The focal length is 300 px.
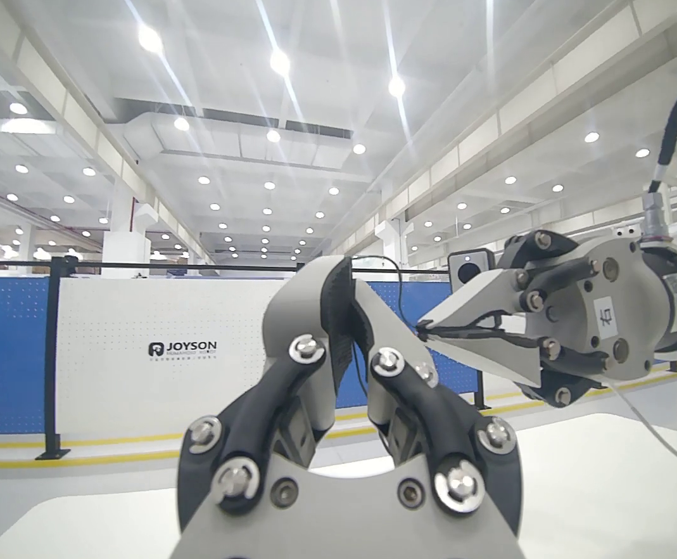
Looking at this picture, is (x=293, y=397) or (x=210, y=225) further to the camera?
(x=210, y=225)

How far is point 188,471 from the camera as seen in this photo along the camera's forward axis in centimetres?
6.5

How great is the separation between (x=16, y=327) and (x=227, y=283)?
1224 millimetres

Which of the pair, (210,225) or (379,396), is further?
(210,225)

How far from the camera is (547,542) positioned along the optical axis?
27.4cm

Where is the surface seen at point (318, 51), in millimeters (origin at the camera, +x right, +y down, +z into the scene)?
(-237, -2691, 3512)

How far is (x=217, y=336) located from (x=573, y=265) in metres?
2.081

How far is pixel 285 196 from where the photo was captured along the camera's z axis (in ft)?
21.054

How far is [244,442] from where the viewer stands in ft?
0.220

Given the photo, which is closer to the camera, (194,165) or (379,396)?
(379,396)

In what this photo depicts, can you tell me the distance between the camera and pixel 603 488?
0.345m

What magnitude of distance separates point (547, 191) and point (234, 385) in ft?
19.839

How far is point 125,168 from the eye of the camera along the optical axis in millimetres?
4812

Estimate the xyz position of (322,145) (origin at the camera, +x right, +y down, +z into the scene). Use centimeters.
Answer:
(-27.2, -225.4, 508.9)

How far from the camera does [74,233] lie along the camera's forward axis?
6098 mm

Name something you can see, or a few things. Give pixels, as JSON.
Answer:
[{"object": "tie", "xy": [401, 290]}]

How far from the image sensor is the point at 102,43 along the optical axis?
126.68 inches

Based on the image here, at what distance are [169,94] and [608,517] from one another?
5.163m
